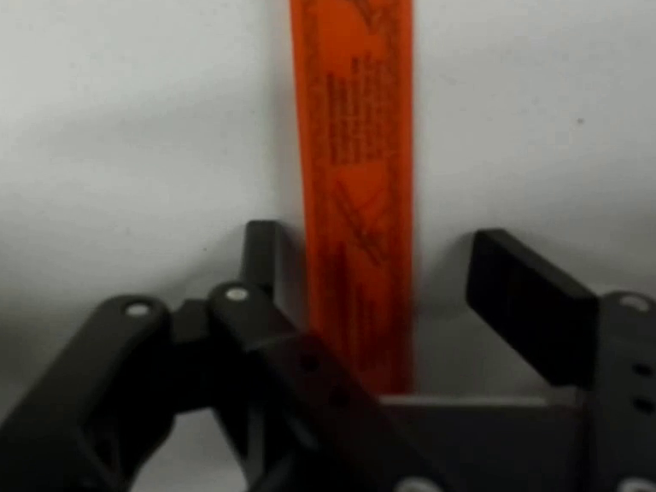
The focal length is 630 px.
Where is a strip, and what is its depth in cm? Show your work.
Position in the image: (357, 107)
Opposite edges: (299, 140), (413, 138)
Size in the image = sqrt((413 - 299)^2 + (140 - 138)^2) = 114 px
Real size: about 2.7 cm
Distance = focal length * real size / size in the image = 630 * 2.7 / 114 = 14.9 cm
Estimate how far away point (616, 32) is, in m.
0.137
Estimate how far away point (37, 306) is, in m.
0.175
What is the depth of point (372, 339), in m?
0.170
